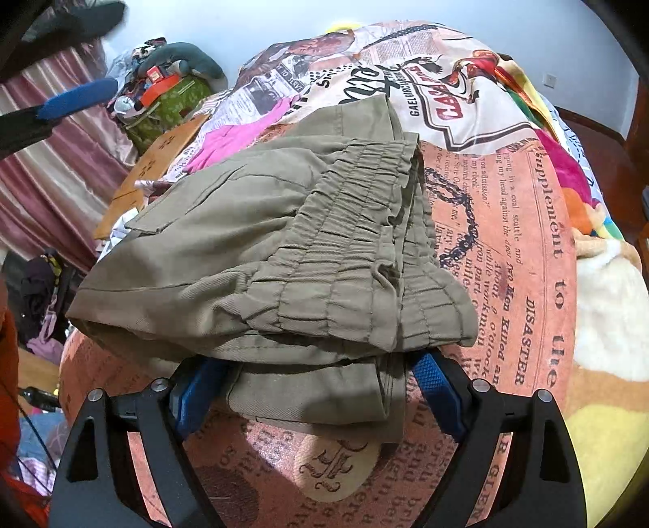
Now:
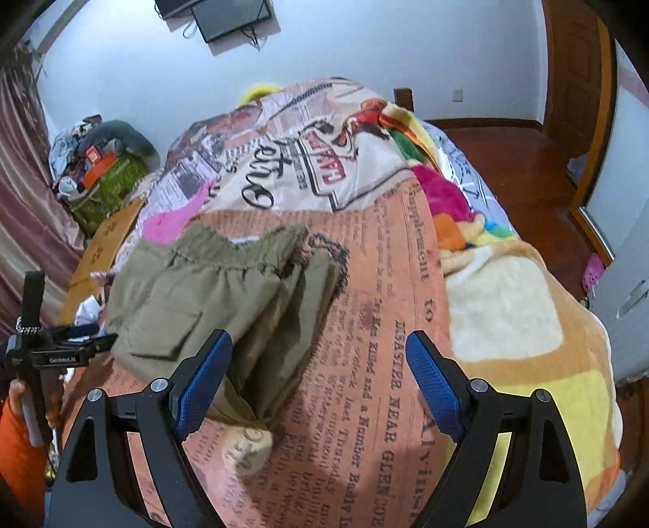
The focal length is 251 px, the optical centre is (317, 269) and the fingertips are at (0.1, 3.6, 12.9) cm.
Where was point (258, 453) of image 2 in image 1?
[355, 469]
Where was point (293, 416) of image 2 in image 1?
[416, 414]
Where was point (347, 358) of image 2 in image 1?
[483, 334]
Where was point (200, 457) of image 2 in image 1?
[255, 465]
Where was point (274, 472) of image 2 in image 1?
[374, 498]
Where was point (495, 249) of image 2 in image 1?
[621, 248]
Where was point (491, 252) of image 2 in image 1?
[619, 248]
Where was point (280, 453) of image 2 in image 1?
[388, 470]
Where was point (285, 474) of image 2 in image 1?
[387, 501]
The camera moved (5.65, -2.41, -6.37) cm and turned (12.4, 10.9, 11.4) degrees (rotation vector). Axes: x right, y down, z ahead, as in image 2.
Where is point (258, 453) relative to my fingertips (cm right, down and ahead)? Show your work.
In image 1: (355, 469)
Lens distortion: noticeable, but triangulation still works here
Corrected for the turn = (355, 469) rotated by (-12.4, -10.9, -11.4) degrees = (363, 559)
Parallax in y = 559 − 453 = 106 px
Pixels from centre = 559 − 269 = 290 px
Depth = (focal length × move down − pixels from centre × move ahead) / parallax = (251 × (-2.41) − 290 × (-6.37)) / 106 = (-604.91 − (-1847.3)) / 106 = 1242.39 / 106 = 11.7 cm
Right of the camera ≈ -3.5 cm
Down from the camera ≈ 10.9 cm
From the fingertips = (right, down, depth) − fingertips = (-3.5, 10.9, 11.7) − (0.1, 3.6, 12.9) = (-3.6, 7.3, -1.2) cm
Between the fingers? no
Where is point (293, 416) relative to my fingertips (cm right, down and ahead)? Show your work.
In image 1: (416, 414)
Lens distortion: too large to triangulate
Depth by eye ≈ 14.8 cm
Right of the camera ≈ -1.6 cm
Down from the camera ≈ 9.9 cm
From the fingertips = (right, down, depth) − fingertips = (-1.6, 9.9, 14.8) − (0.1, 3.6, 12.9) = (-1.7, 6.3, 1.9) cm
Between the fingers? no
